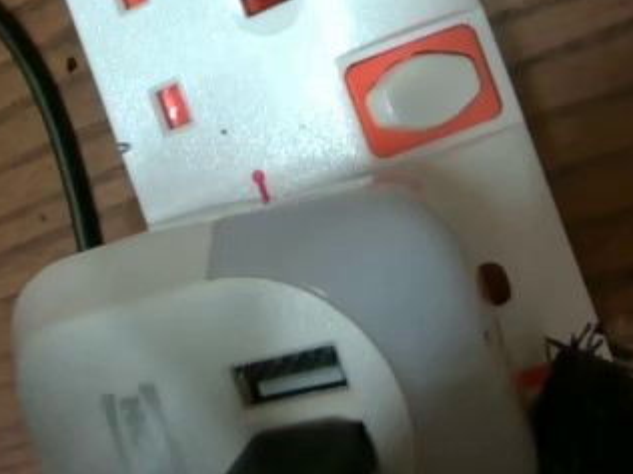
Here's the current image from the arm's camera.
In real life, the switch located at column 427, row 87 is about 1.8 centimetres long.
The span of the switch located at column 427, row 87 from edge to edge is 1.1 centimetres.
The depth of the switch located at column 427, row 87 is 10.0 centimetres.
